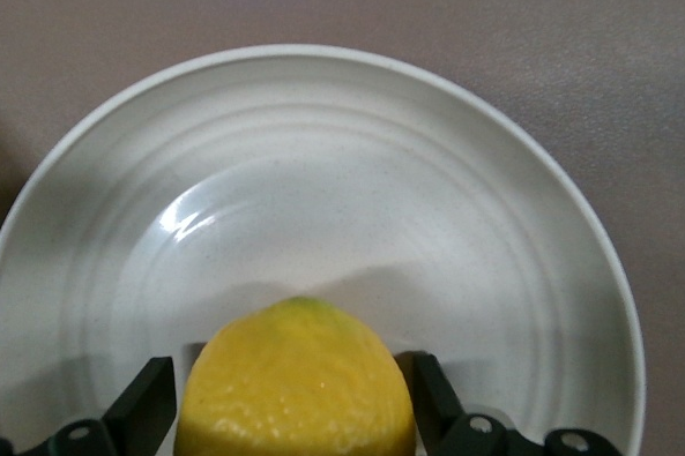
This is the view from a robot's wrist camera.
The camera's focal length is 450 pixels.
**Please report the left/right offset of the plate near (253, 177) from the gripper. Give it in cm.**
1.2 centimetres left

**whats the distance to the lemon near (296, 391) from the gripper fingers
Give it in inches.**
Around 2.8 inches

